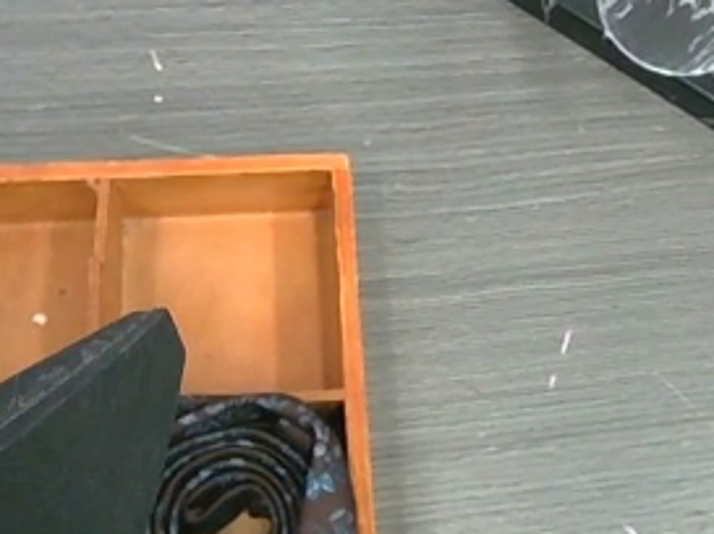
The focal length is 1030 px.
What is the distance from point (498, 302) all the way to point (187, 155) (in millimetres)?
139

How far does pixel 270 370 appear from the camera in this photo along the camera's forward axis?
1.303ft

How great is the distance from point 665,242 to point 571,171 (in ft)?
0.163

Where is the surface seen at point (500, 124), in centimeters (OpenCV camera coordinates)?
(6.2, -6.1, 43.4)

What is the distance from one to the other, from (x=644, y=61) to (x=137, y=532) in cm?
27.1

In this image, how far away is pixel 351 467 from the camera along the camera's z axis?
1.129ft

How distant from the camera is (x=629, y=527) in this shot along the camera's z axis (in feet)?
1.275

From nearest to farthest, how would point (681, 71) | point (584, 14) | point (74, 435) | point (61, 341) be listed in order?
point (74, 435)
point (681, 71)
point (61, 341)
point (584, 14)

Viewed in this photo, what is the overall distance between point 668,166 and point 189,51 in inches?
8.24

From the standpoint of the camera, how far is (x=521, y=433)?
1.304 feet

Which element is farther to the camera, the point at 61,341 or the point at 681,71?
the point at 61,341

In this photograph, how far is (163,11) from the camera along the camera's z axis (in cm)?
44.1

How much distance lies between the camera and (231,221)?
1.352ft

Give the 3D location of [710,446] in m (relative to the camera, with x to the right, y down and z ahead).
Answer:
(0.141, 0.072, 0.398)

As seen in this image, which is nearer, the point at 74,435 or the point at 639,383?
the point at 74,435

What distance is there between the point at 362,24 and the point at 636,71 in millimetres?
122

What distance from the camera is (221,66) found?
435 millimetres

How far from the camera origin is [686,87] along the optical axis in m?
0.425

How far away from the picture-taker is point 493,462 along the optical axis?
394 mm

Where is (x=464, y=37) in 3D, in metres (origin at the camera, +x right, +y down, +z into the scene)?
(0.047, -0.100, 0.444)

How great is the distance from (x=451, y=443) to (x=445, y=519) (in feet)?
0.092

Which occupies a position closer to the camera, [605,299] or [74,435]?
[74,435]

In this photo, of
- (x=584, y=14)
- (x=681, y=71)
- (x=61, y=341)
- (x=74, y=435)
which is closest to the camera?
(x=74, y=435)
